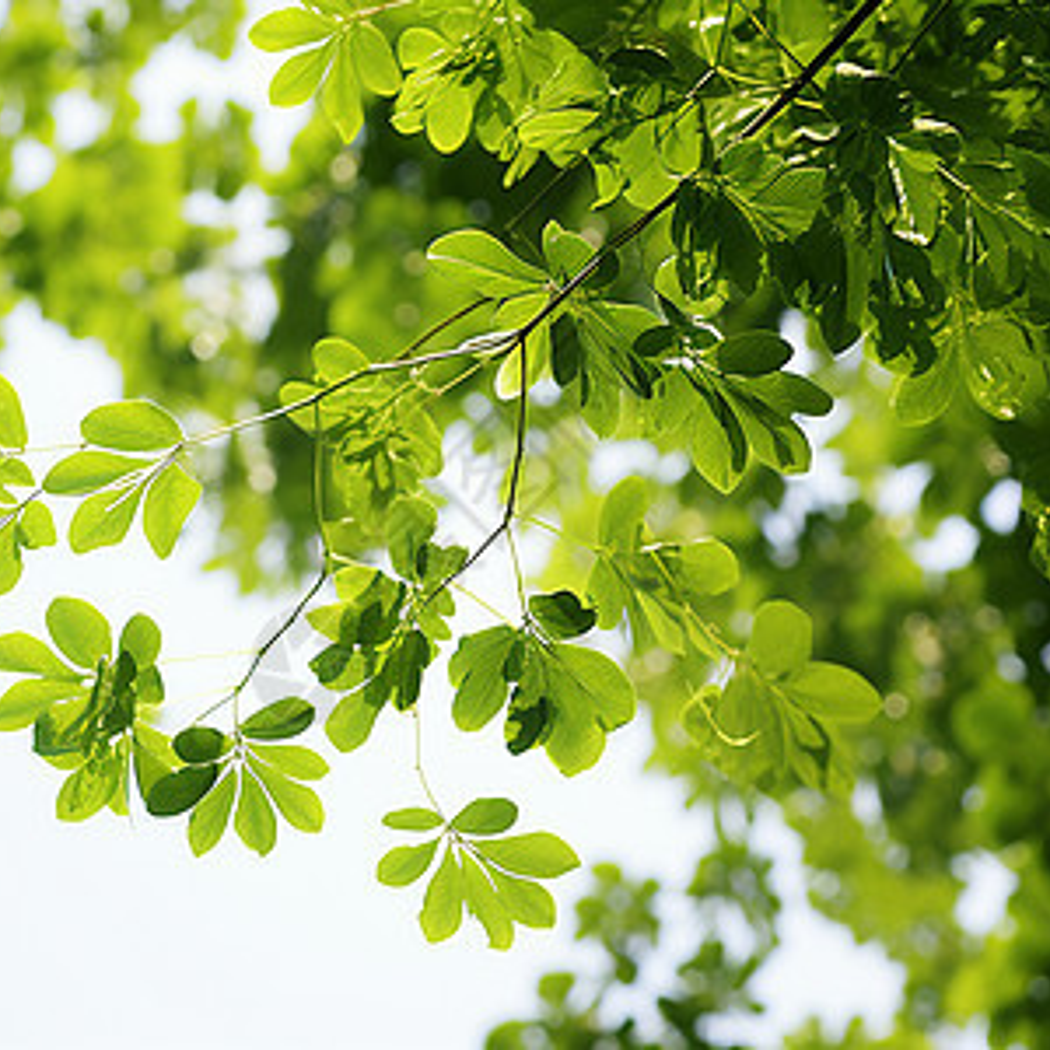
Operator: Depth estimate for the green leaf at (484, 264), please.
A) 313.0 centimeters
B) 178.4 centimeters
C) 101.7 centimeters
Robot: C
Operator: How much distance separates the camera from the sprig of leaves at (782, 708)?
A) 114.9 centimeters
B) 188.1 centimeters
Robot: A
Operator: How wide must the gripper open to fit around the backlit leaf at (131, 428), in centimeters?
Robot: 2.1 centimeters
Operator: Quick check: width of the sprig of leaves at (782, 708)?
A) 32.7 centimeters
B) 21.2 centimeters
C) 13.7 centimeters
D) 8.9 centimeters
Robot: D
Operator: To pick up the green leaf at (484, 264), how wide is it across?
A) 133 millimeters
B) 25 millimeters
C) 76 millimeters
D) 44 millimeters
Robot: B
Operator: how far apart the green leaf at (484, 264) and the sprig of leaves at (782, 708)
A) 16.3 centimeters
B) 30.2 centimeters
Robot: B
